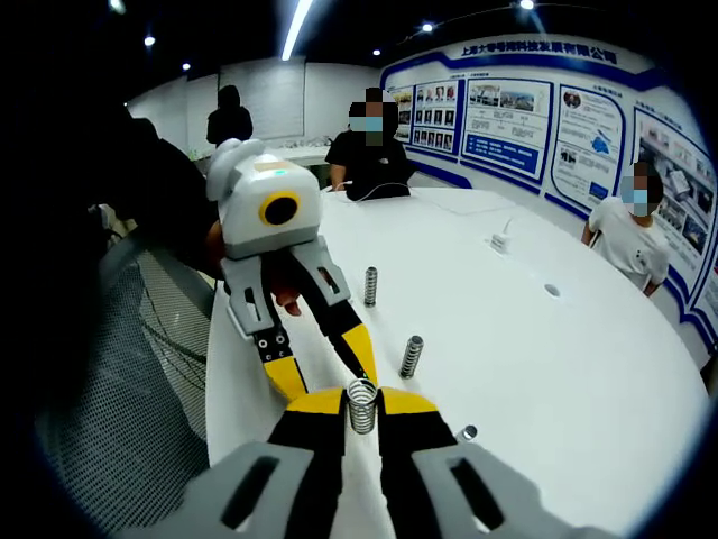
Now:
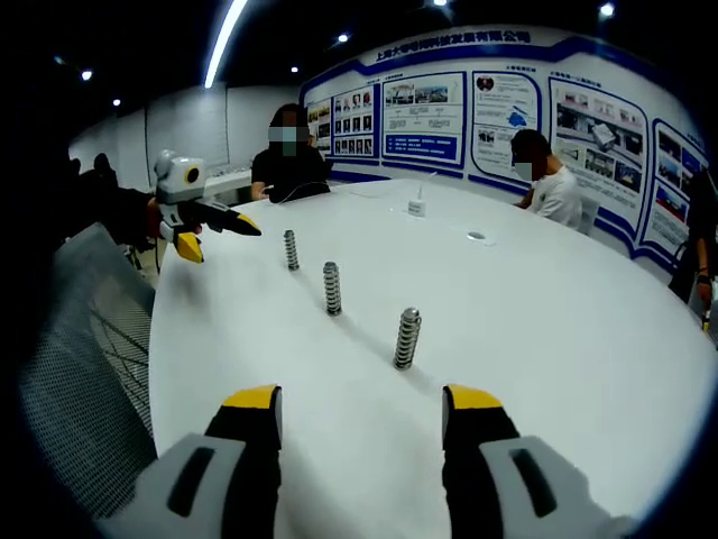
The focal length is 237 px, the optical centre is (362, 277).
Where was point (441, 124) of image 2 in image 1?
[524, 133]
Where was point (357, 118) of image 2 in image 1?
[439, 111]
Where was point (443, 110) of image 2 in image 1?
[528, 119]
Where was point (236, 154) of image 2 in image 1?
[311, 128]
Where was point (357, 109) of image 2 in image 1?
[440, 102]
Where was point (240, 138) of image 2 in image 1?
[317, 113]
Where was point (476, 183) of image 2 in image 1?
[551, 203]
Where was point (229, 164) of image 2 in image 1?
[303, 137]
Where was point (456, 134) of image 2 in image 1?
[538, 147]
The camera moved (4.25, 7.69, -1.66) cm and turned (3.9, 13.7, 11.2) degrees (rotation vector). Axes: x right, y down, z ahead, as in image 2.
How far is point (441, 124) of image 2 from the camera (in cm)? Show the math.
Match in image 1: (524, 133)
Lens distortion: too large to triangulate
Estimated depth ≈ 194.8 cm
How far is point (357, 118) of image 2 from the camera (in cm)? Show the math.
Match in image 1: (439, 111)
Lens distortion: too large to triangulate
Estimated depth ≈ 281.8 cm
